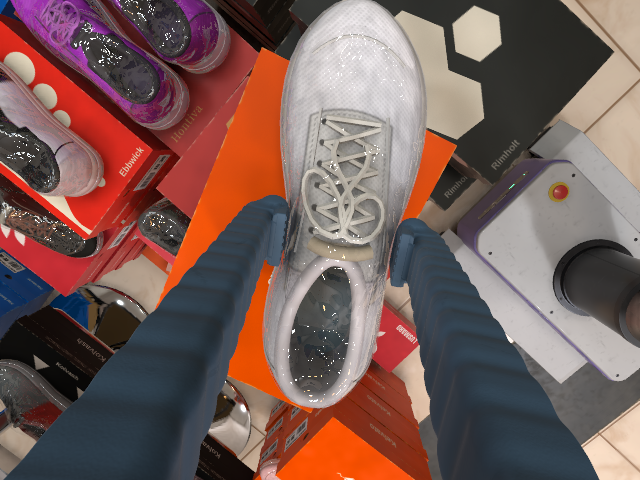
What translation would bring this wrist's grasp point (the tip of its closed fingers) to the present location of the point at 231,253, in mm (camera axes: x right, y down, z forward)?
(-54, 7, -126)

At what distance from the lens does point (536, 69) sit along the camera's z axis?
50.9cm

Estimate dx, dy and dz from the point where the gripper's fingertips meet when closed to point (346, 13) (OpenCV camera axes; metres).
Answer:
(0.004, -0.159, -0.021)

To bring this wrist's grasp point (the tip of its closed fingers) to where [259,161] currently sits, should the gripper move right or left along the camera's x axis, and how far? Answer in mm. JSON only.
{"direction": "left", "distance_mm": 78}

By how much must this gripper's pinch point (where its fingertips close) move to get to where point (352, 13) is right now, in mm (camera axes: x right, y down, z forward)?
(8, -159, -22)

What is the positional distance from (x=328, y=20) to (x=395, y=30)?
0.05 metres

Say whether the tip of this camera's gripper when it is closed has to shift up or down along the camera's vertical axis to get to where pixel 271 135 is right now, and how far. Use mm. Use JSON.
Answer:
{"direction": "up", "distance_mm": 107}

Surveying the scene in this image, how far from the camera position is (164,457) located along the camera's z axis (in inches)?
2.68

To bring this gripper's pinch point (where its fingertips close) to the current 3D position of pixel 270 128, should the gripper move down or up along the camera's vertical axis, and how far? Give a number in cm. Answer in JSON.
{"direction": "up", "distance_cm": 11.4}

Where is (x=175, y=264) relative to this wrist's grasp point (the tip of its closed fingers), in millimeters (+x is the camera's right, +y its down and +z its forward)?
(-177, 28, 144)

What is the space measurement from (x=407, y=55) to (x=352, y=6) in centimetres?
5.2

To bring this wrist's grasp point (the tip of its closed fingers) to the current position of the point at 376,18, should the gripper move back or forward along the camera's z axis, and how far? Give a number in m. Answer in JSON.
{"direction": "back", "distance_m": 0.022}

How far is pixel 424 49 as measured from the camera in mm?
510

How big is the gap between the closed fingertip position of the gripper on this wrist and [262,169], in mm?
157

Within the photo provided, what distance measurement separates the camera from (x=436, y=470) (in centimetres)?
140.1

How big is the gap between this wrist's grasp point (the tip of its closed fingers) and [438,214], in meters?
0.97

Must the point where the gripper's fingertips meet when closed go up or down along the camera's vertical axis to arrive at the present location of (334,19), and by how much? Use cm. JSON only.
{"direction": "up", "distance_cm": 15.6}

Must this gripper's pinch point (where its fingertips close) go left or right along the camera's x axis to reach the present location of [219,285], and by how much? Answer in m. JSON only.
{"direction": "left", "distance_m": 0.050}

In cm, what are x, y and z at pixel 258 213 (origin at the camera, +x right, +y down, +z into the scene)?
(-4.1, -1.8, 26.5)
